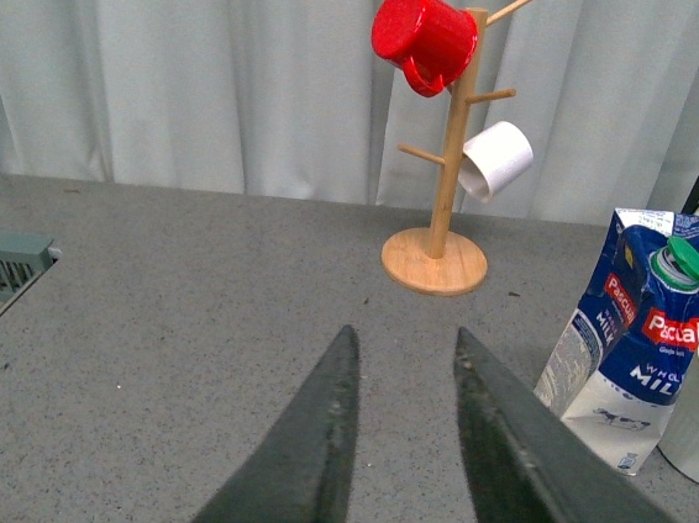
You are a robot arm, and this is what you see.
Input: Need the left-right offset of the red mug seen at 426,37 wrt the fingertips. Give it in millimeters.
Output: 52 right
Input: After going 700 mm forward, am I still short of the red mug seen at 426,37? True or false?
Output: False.
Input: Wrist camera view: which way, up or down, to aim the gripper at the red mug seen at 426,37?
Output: up
